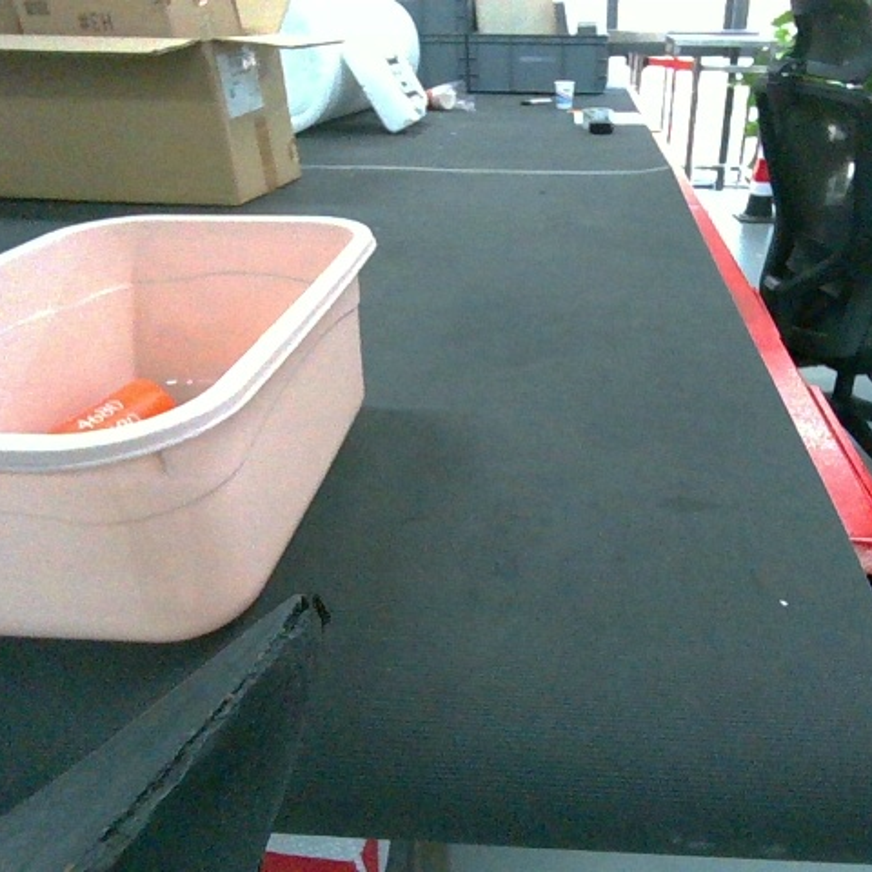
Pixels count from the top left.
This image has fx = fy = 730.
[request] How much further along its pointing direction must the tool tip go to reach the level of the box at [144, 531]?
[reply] About 18.0 cm
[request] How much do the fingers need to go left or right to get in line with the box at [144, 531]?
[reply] 18.8 cm left
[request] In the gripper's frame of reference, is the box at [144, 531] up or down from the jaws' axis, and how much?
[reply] 12.0 cm down
